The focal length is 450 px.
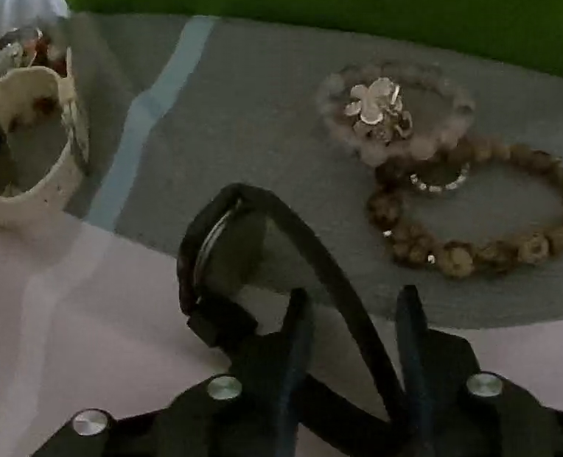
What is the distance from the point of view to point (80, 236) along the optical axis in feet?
0.51

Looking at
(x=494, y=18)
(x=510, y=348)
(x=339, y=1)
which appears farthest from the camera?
(x=339, y=1)

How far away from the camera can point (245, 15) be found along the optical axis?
0.593ft

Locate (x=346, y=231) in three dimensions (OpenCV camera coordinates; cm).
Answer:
(2.0, 0.1, 14.0)

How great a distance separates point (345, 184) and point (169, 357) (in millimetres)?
79

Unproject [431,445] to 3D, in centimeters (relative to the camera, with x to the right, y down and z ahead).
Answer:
(2.3, 3.7, 6.6)

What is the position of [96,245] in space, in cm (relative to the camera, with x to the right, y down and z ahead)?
(-6.6, 0.7, 15.4)

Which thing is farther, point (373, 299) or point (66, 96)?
point (66, 96)

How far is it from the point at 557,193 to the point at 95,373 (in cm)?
16.4

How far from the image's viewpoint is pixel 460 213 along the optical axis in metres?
0.14

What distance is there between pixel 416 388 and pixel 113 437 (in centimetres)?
5.8

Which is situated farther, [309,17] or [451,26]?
[309,17]

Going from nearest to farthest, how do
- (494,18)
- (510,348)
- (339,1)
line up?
(510,348), (494,18), (339,1)

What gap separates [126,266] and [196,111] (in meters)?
0.06

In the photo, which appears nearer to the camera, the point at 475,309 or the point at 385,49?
the point at 475,309

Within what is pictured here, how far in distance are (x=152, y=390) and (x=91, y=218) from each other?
0.219ft

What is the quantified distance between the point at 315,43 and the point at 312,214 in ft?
0.25

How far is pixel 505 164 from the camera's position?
139 millimetres

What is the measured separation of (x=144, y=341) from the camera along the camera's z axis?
5.37 inches

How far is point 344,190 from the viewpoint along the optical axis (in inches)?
5.74

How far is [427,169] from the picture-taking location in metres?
0.14

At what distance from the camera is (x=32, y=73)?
0.564ft

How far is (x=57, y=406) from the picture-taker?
0.13m
